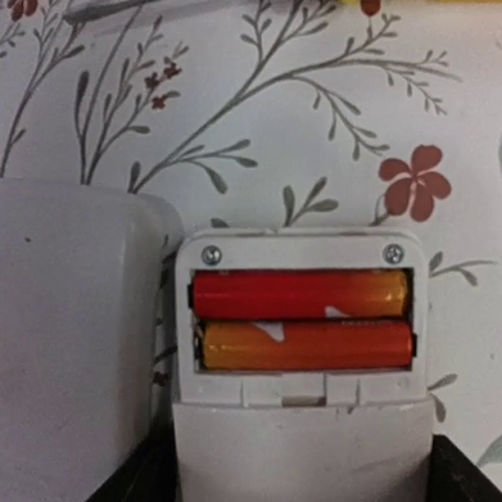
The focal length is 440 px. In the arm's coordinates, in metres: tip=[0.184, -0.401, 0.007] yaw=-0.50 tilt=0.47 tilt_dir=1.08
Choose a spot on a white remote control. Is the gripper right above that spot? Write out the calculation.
White remote control: at (299, 450)
Going straight down, the gripper lands at: (297, 458)
Error right in the image ≈ 0.001 m
Error up in the image ≈ 0.009 m
Image right, in the arm's axes = (cos(yaw), sin(yaw)) = (cos(-0.50), sin(-0.50)) = (0.878, -0.479)
Image up, in the arm's axes = (-sin(yaw), cos(yaw)) = (0.479, 0.878)
Move = error right × image right + error up × image up = 0.001 × (0.878, -0.479) + 0.009 × (0.479, 0.878) = (0.005, 0.007) m
Target = tip + move = (0.184, -0.401) + (0.005, 0.007) = (0.189, -0.394) m
Length of the move = √(0.005² + 0.007²) = 0.009 m
Lined up (within 0.02 m)? 0.009 < 0.02, so yes
